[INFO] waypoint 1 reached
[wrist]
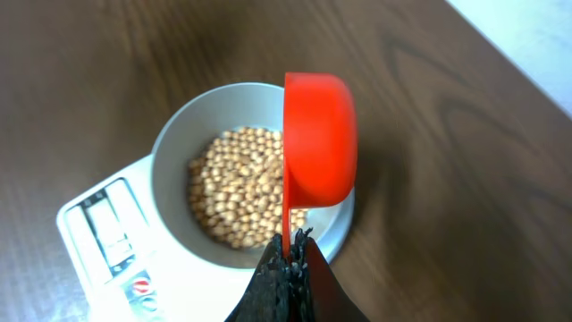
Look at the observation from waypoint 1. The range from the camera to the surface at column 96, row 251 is 220 millimetres.
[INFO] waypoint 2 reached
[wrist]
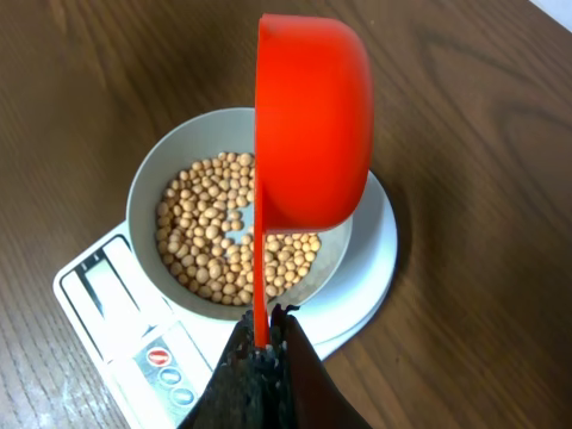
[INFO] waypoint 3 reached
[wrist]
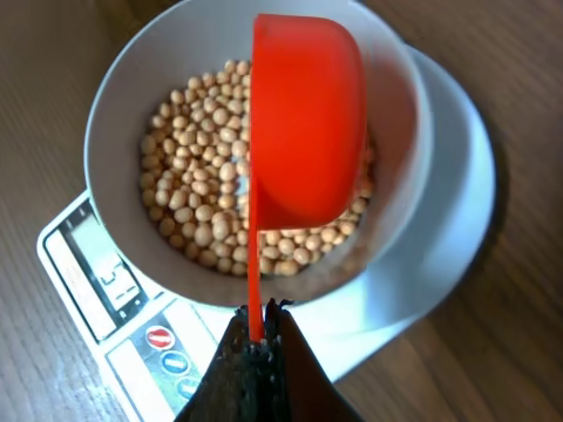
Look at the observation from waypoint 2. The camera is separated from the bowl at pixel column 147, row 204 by 214 millimetres.
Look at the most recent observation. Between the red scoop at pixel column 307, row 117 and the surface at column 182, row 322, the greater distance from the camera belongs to the surface at column 182, row 322.
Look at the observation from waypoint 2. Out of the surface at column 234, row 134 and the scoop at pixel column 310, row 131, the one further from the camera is the surface at column 234, row 134.
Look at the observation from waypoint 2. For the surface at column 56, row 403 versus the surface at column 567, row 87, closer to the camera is the surface at column 56, row 403.
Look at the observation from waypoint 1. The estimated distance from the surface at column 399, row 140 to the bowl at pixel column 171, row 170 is 210 millimetres.
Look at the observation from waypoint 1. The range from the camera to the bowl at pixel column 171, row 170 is 189 millimetres.
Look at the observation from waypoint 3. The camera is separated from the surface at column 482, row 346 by 188 millimetres.
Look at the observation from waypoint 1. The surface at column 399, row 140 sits 282 millimetres from the camera.
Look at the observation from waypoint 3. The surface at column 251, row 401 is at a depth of 62 millimetres.
